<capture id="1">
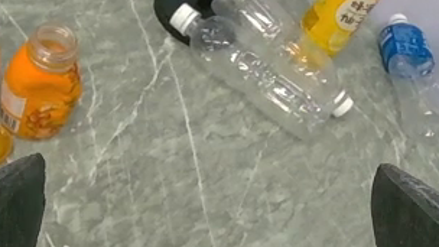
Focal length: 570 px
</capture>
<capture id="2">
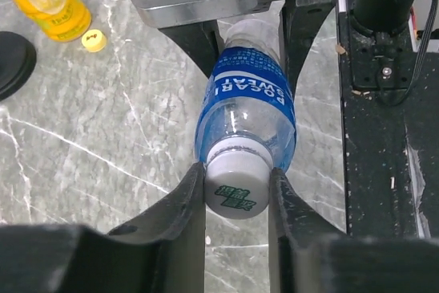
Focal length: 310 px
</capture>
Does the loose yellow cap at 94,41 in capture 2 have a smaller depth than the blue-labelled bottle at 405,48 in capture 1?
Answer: yes
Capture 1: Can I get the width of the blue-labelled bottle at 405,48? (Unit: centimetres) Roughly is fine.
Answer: 6
